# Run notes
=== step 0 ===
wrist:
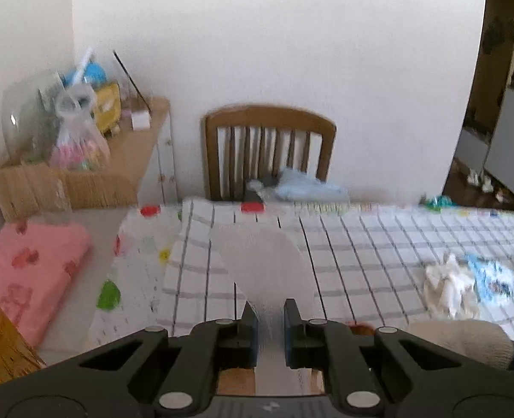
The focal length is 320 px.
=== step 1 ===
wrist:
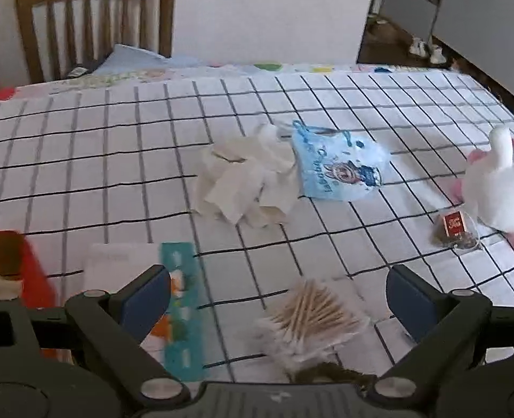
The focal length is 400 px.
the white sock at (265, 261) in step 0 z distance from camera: 153 mm
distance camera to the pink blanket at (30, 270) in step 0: 393 mm
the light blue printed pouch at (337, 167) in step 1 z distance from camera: 400 mm
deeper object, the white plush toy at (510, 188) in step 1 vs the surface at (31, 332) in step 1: the white plush toy at (510, 188) in step 1
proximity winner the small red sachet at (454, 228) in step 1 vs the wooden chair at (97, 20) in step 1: the small red sachet
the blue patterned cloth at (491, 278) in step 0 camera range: 421 mm
